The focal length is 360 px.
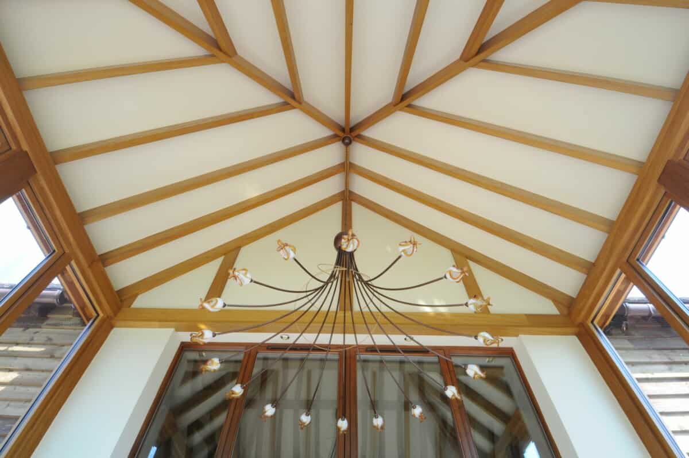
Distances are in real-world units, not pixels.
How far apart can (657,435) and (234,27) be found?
4.53 meters

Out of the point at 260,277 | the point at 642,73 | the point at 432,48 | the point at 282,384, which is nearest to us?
the point at 642,73

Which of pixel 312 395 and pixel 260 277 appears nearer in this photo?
pixel 312 395

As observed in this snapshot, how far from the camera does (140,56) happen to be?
2641 mm

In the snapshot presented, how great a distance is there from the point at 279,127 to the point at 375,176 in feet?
4.64

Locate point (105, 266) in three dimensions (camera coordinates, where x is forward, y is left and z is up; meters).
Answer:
(3.46, 2.32, -0.37)

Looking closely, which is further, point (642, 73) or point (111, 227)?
point (111, 227)

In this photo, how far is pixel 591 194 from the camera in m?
3.04

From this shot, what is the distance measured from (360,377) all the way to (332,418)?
46 centimetres

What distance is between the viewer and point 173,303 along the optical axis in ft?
12.5

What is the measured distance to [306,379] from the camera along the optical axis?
3.48m

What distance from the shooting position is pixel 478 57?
2762 millimetres

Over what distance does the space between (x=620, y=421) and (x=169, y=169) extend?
14.8ft

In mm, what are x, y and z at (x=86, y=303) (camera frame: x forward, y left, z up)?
(3342, 2413, -694)

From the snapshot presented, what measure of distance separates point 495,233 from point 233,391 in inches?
119

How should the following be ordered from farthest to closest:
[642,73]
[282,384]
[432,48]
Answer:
[282,384]
[432,48]
[642,73]

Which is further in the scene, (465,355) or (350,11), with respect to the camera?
(465,355)

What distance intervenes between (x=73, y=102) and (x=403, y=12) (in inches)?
99.1

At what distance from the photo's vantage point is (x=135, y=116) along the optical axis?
112 inches

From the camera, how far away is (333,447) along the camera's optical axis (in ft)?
10.1

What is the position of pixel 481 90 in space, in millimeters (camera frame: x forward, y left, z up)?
(2998, -1151, 1163)

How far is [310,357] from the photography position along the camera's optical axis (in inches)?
144

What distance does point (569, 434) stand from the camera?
9.53 feet
